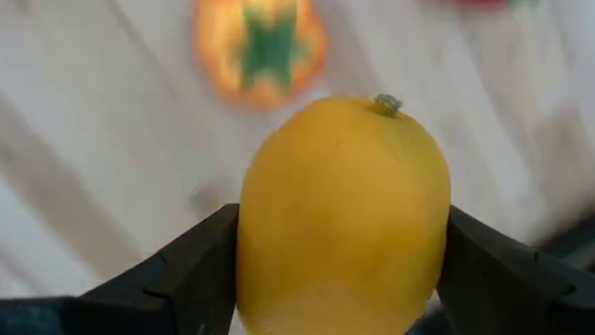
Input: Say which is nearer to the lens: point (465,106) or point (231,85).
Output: Point (231,85).
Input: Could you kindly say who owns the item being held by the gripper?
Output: Sorry, the photo can't show that.
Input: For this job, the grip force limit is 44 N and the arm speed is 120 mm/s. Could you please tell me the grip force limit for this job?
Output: 44 N
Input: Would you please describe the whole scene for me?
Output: A dark gripper holds a yellow-orange, fruit-like object with a small greenish stem nub. Behind it, on a pale surface with wood-like streaks, is a blurry orange object with a green star-shaped top. Part of a red object shows at the upper edge, and the background is out of focus.
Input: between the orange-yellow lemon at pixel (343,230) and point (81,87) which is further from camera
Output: Point (81,87).
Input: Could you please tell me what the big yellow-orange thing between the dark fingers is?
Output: A fruit, or a model of one
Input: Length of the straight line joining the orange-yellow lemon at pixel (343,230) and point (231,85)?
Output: 15.1 cm.
